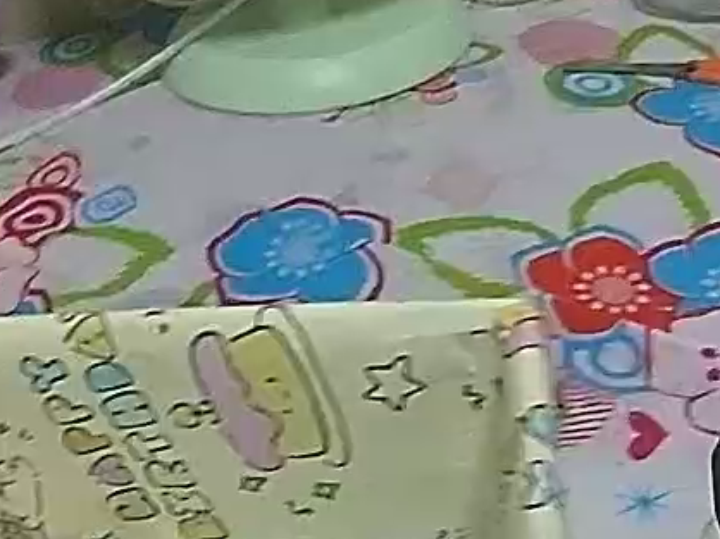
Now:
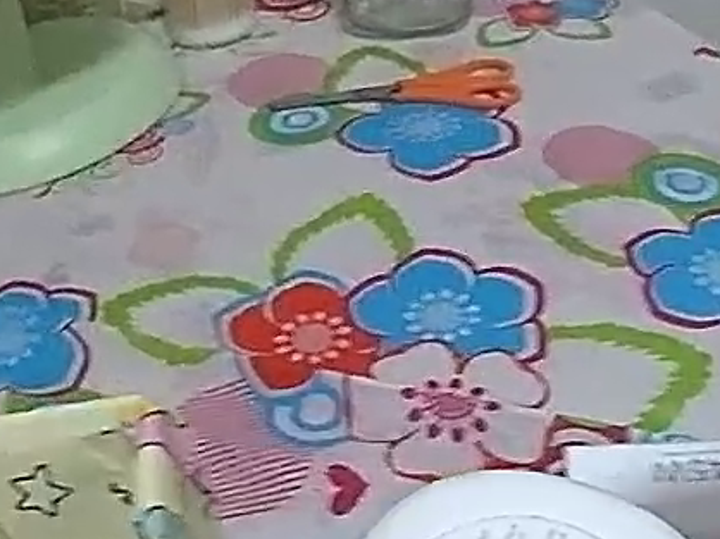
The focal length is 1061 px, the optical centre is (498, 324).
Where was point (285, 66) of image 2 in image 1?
[576, 31]
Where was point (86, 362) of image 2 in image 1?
[380, 283]
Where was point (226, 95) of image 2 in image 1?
[518, 51]
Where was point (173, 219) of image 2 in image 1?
[469, 160]
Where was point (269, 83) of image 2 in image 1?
[561, 45]
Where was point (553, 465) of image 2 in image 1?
out of view
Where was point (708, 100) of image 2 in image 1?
out of view
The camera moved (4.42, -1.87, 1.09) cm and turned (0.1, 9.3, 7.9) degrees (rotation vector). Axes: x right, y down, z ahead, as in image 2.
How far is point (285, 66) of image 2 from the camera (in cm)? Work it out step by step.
Same point in image 1: (576, 31)
Lens distortion: too large to triangulate
Estimated depth ~ 56.3 cm
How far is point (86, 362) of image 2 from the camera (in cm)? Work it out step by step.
Same point in image 1: (380, 283)
Lens distortion: too large to triangulate
Estimated depth ~ 38.0 cm
